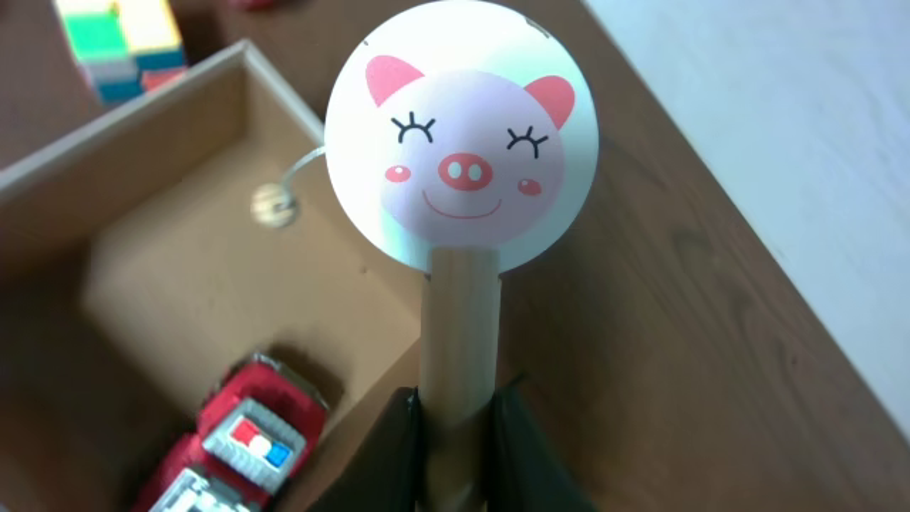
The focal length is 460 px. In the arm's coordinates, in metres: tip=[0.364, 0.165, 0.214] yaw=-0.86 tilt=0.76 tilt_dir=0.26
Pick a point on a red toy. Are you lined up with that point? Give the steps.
Red toy: pixel (232, 461)
Going straight down, the gripper lands at: (449, 423)
Error right in the image ~ -0.044 m
Error up in the image ~ -0.032 m
Image right, in the arm's axes = (cos(yaw), sin(yaw)) = (cos(-0.86), sin(-0.86)) = (0.652, -0.758)
Image up, in the arm's axes = (-sin(yaw), cos(yaw)) = (0.758, 0.652)
Move = error right * image right + error up * image up = -0.044 * (0.652, -0.758) + (-0.032) * (0.758, 0.652) = (-0.053, 0.012) m
Target = tip + move = (0.364, 0.165) + (-0.053, 0.012) = (0.311, 0.177) m
Distance to move = sqrt((-0.053)**2 + 0.012**2) = 0.054 m
Lined up (within 0.02 m)? 0.054 >= 0.02, so no
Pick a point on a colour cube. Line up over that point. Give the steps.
Colour cube: pixel (121, 33)
Going straight down, the gripper lands at: (449, 423)
Error right in the image ~ -0.120 m
Error up in the image ~ 0.177 m
Image right, in the arm's axes = (cos(yaw), sin(yaw)) = (cos(-0.86), sin(-0.86)) = (0.652, -0.758)
Image up, in the arm's axes = (-sin(yaw), cos(yaw)) = (0.758, 0.652)
Move = error right * image right + error up * image up = -0.120 * (0.652, -0.758) + 0.177 * (0.758, 0.652) = (0.056, 0.206) m
Target = tip + move = (0.364, 0.165) + (0.056, 0.206) = (0.420, 0.371) m
Distance to move = sqrt(0.056**2 + 0.206**2) = 0.213 m
Lined up before moving (within 0.02 m)? 0.213 >= 0.02, so no
